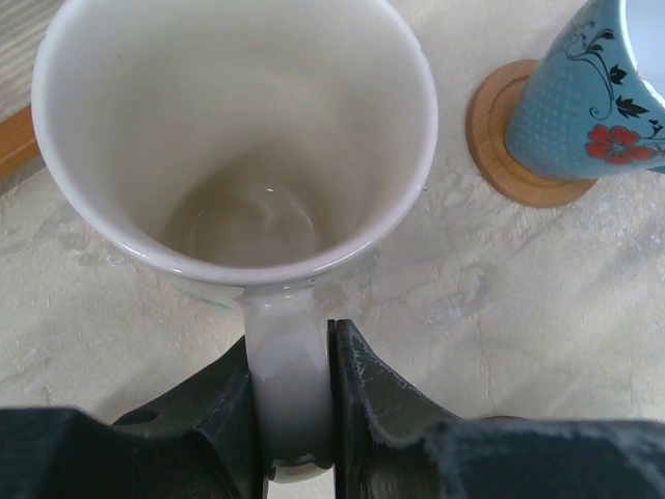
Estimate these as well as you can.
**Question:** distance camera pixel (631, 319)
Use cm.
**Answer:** 26.4 centimeters

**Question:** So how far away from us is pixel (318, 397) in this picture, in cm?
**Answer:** 8.2 centimeters

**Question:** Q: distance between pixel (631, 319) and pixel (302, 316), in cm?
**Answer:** 24.8 centimeters

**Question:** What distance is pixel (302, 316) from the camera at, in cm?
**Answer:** 10.1 centimeters

